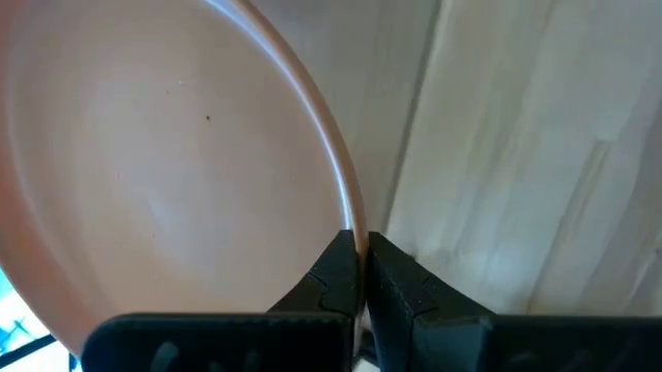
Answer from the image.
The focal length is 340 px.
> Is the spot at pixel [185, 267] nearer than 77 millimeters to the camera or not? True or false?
False
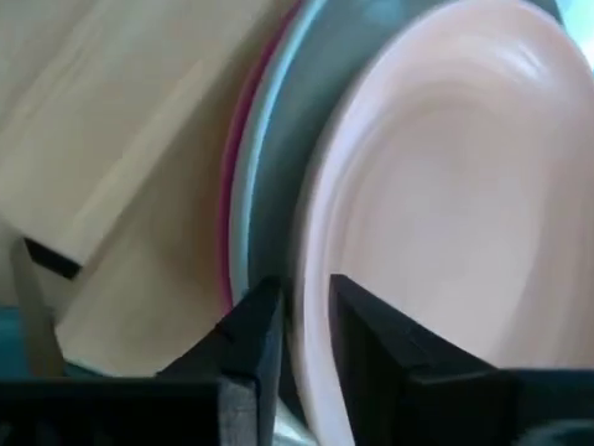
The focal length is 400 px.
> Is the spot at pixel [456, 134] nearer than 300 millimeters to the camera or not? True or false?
True
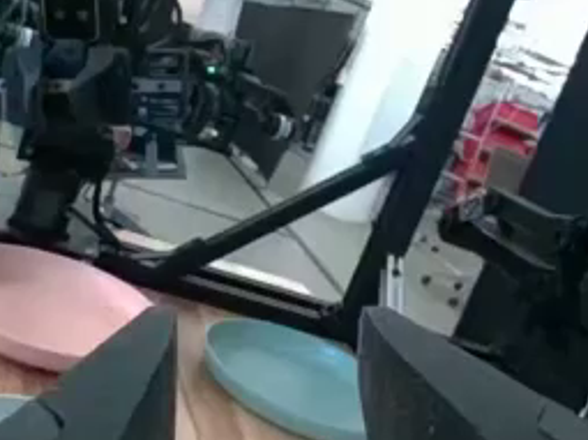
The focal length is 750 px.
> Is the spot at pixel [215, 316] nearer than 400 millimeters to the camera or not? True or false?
False
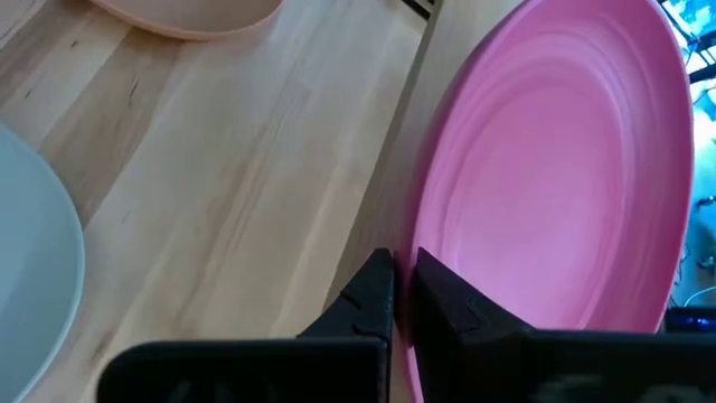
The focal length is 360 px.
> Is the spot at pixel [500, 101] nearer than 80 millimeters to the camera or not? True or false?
False
